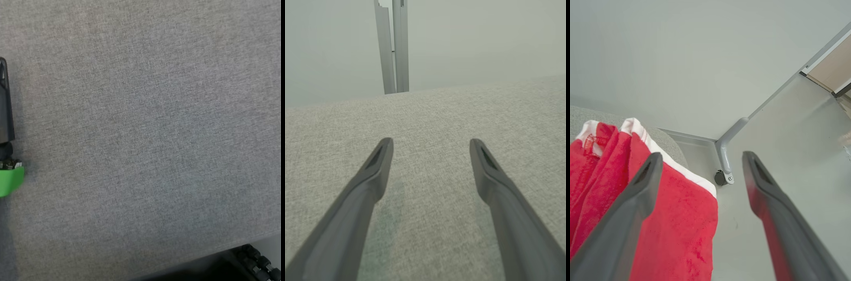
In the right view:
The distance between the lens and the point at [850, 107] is 3612 mm.
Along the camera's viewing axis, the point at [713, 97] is 648 mm out.
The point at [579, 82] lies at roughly 498 mm from the camera.
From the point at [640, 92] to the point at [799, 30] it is 459 mm.
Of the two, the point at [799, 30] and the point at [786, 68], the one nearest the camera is the point at [799, 30].
